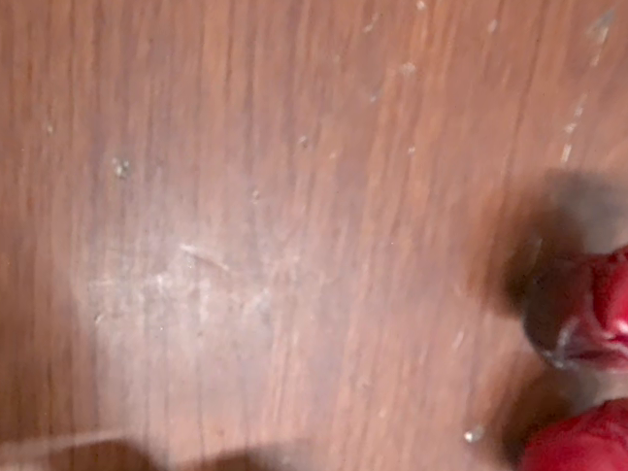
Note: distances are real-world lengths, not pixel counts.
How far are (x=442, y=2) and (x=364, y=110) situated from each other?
0.02 meters

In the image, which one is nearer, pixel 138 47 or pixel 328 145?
pixel 138 47

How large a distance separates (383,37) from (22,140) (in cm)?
6.2

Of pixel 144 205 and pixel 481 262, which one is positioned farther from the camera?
pixel 481 262

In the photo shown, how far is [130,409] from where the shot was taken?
116mm

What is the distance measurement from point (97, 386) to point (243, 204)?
0.130 ft

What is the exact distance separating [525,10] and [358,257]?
0.164 ft

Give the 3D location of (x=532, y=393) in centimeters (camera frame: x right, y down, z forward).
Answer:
(4.7, 3.4, 16.9)

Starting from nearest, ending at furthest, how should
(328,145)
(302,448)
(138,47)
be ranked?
(138,47) < (328,145) < (302,448)

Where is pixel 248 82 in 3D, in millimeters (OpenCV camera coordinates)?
(-11, -23, 107)

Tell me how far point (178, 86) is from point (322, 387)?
6.6 centimetres

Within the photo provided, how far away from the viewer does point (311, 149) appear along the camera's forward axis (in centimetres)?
11.7

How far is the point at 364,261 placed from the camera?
131 mm

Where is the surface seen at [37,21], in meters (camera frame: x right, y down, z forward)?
(-0.039, -0.029, 0.087)

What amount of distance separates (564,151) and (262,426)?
7.8cm

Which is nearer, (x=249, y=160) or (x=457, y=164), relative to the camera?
(x=249, y=160)

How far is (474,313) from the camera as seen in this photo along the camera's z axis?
15.1cm

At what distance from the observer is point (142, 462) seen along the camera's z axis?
0.12 metres

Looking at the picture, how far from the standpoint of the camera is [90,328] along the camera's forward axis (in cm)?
10.6

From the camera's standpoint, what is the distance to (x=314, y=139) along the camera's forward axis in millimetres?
117

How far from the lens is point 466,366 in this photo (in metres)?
0.16

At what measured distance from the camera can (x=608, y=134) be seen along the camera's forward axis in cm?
15.1

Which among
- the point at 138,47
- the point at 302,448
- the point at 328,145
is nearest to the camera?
the point at 138,47
